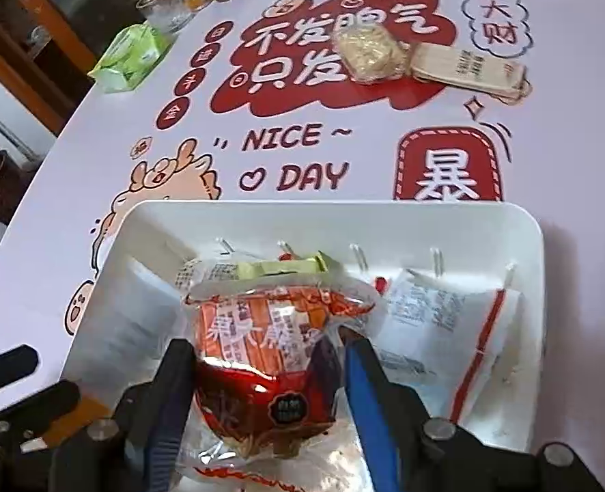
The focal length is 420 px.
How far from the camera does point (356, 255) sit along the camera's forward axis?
0.30 meters

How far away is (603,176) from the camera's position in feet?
0.93

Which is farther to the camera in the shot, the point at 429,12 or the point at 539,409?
the point at 429,12

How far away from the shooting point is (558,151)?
12.20 inches

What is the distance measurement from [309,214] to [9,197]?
1.50 m

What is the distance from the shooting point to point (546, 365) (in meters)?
0.24

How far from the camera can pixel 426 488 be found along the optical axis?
6.7cm

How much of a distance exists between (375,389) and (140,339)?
11.56 inches

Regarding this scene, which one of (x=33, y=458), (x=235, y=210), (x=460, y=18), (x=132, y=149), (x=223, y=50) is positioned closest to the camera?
(x=33, y=458)

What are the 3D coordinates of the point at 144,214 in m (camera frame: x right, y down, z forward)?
(-0.133, -0.026, 0.334)

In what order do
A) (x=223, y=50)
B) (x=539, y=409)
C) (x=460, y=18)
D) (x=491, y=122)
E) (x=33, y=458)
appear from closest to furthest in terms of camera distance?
1. (x=33, y=458)
2. (x=539, y=409)
3. (x=491, y=122)
4. (x=460, y=18)
5. (x=223, y=50)

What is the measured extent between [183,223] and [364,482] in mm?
247

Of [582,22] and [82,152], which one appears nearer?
[582,22]

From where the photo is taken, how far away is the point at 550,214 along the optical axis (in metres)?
0.29

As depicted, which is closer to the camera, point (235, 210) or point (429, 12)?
point (235, 210)

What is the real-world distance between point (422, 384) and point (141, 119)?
0.54 meters

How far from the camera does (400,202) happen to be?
0.24 meters

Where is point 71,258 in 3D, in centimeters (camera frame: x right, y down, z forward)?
(-28.9, 1.7, 46.7)

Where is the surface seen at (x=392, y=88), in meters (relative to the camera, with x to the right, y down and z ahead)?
(0.097, -0.166, 0.414)

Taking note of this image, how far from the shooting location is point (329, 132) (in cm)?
41.3

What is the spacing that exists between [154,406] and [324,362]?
0.05 metres

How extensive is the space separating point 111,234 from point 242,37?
1.188ft

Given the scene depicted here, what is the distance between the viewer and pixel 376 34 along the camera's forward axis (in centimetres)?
42.9
